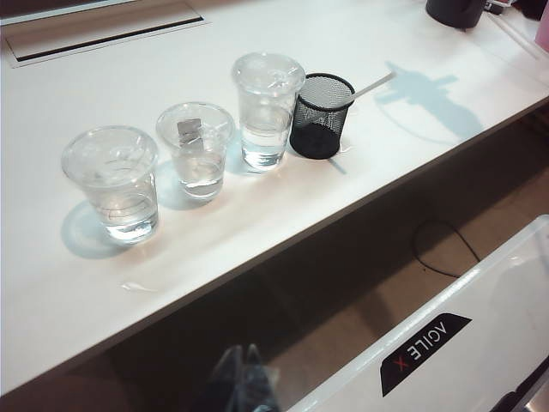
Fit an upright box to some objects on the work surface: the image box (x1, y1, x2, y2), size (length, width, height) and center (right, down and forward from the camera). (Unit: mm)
- clear plastic cup: [62, 126, 158, 244]; [89, 81, 125]; [-179, -16, 466] mm
- clear plastic cup: [156, 102, 235, 201]; [87, 79, 108]; [-102, -67, 526] mm

